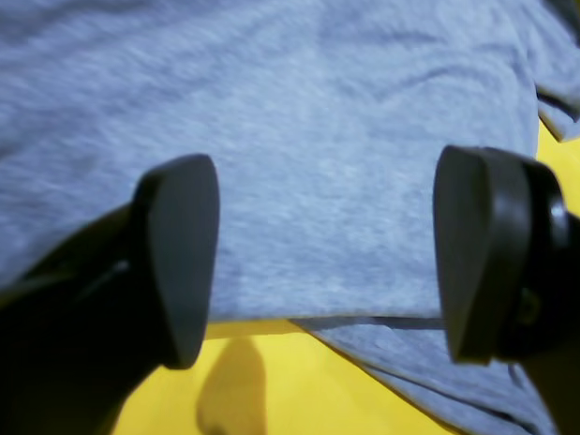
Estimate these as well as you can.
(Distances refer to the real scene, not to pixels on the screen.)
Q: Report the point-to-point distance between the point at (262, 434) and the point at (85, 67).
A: Approximately 17.3 centimeters.
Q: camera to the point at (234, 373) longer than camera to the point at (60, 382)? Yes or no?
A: Yes.
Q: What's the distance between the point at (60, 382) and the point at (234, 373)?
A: Approximately 16.9 centimeters.
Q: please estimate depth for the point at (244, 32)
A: Approximately 27.2 centimeters.
